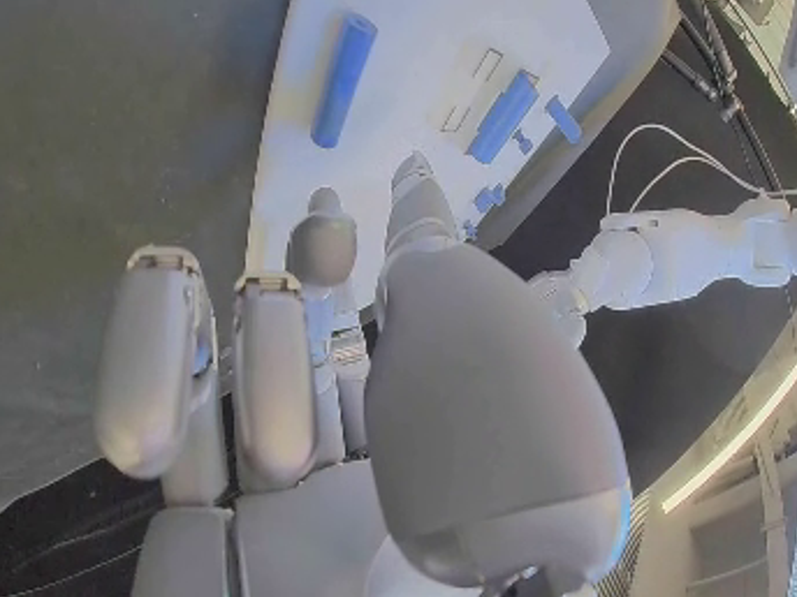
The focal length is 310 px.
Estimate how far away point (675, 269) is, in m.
0.332
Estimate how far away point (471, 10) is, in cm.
14.4
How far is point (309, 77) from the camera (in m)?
0.121
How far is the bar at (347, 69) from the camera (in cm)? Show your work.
Real size ≈ 4.9 cm
Opposite edges: (326, 146), (362, 16)
Size in the image = √((362 - 326)² + (146 - 16)²) = 135 px
Distance from the camera = focal length · real size / size in the image = 310 · 4.9 / 135 = 11.3 cm
